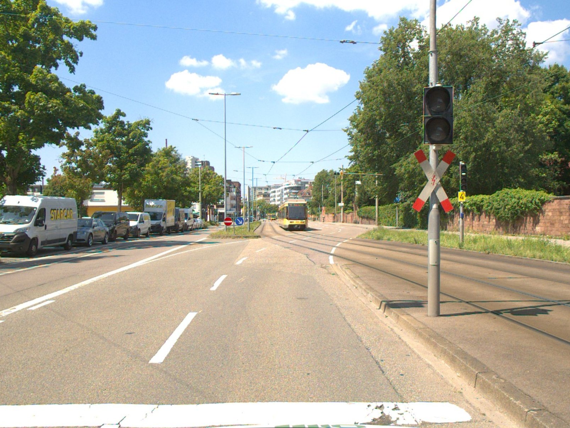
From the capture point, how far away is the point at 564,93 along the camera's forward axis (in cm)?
7355

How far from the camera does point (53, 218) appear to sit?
26.1 m

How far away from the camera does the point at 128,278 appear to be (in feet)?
46.2

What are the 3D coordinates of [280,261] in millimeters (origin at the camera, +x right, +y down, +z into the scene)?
(-133, 1468, 18728)

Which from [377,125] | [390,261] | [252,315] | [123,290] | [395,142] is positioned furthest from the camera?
[377,125]

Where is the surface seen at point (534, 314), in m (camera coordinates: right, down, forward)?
(3.50, 1.33, 8.04)

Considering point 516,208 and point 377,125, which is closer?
point 516,208

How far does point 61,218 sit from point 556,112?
201 ft

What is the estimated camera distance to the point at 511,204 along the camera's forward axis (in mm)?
32937

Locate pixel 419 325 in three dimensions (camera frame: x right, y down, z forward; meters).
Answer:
(1.72, 1.36, 7.36)

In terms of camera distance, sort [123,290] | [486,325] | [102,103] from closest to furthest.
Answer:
1. [486,325]
2. [123,290]
3. [102,103]

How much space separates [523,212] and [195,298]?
2681cm

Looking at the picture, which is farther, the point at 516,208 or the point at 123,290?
the point at 516,208

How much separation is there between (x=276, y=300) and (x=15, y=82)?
2259 cm

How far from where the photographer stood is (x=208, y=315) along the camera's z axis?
8.84 meters

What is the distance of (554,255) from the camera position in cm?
1675

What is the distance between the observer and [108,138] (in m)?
47.7

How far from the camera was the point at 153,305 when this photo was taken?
962 centimetres

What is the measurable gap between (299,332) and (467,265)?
9994mm

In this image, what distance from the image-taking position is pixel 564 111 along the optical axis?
72033mm

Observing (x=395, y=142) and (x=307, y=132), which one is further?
(x=395, y=142)

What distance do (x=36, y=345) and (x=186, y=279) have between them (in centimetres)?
723

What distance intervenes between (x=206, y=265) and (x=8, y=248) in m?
10.8
